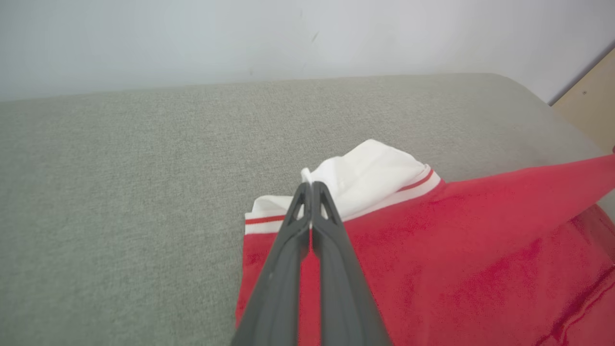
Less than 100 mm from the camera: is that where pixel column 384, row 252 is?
no
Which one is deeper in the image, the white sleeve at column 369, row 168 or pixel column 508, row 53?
pixel column 508, row 53
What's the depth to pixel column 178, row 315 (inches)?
5.4
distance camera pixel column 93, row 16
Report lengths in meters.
0.304
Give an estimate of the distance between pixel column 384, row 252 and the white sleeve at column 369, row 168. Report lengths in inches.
2.8
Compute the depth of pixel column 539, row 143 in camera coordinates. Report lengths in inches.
12.7
